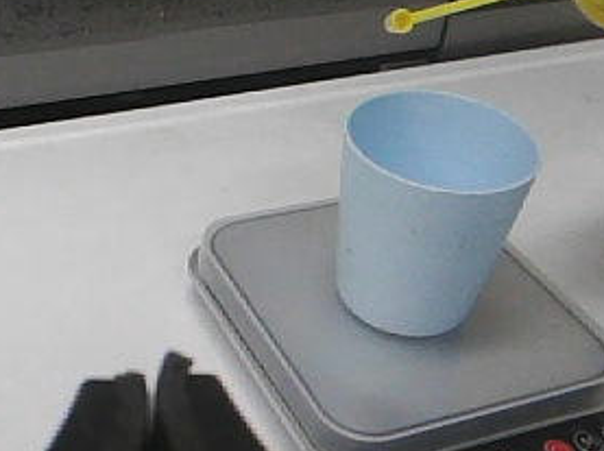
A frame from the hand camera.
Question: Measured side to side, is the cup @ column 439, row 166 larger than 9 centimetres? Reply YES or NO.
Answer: NO

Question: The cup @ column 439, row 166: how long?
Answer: About 10.2 centimetres

